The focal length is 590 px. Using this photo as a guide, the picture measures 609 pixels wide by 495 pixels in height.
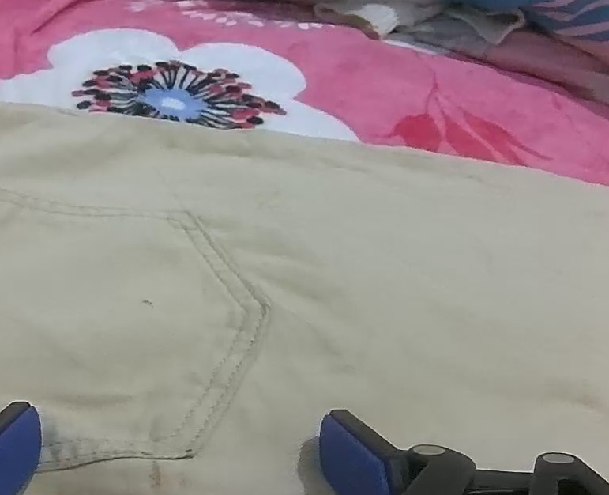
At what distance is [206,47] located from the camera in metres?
0.448

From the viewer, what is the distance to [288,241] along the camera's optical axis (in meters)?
0.240

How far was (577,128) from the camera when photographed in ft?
1.657

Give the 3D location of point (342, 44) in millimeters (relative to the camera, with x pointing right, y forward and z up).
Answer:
(40, 524, 185)

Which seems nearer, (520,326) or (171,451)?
(171,451)

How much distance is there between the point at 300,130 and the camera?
0.370 m

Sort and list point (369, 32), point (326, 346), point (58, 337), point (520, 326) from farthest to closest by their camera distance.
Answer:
point (369, 32) → point (520, 326) → point (326, 346) → point (58, 337)

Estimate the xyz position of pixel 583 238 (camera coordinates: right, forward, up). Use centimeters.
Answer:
(16.4, 31.8, 0.7)

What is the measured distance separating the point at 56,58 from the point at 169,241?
0.250m

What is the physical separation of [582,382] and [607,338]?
43 mm

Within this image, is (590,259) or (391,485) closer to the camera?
(391,485)

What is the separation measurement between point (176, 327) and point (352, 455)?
8.7 centimetres

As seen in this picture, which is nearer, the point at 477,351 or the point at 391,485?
the point at 391,485

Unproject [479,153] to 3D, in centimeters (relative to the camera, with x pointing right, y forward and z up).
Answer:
(12.6, 40.7, 6.6)

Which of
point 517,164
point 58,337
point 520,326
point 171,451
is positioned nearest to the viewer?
point 171,451

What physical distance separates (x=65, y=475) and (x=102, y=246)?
9.8cm

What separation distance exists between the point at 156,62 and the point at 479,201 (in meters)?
0.248

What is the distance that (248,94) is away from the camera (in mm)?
395

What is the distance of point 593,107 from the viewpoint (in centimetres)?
56.2

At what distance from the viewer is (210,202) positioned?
9.88 inches

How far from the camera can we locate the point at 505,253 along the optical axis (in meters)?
0.281

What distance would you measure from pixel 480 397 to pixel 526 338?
0.158 feet

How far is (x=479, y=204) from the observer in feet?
1.032
